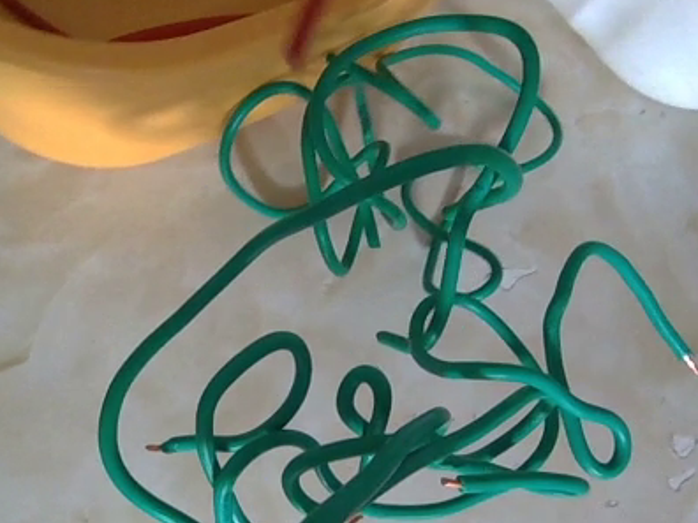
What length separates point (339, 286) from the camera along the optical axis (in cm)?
19.2

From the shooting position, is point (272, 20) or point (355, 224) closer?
point (272, 20)

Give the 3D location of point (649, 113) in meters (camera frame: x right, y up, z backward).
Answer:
(0.103, 0.050, -0.254)

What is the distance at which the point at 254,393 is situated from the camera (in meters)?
0.174

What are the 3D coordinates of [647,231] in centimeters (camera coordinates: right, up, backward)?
(9.6, 0.9, -23.5)

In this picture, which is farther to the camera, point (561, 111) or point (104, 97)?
point (561, 111)

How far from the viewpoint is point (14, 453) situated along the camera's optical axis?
0.150 m

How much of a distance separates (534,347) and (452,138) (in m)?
0.069

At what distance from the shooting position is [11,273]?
0.539 feet

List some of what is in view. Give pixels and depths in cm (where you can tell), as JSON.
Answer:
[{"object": "yellow tub", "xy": [83, 120], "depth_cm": 14.8}, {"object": "green cable", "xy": [349, 490]}]

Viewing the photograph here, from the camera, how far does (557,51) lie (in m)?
0.250

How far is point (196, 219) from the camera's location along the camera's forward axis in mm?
185

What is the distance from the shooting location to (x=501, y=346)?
20.3 centimetres

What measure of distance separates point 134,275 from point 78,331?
0.020 metres

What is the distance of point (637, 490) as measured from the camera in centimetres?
20.1

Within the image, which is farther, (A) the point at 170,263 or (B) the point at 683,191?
(B) the point at 683,191

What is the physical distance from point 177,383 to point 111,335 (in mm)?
20

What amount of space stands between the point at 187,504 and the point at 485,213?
12.2 cm
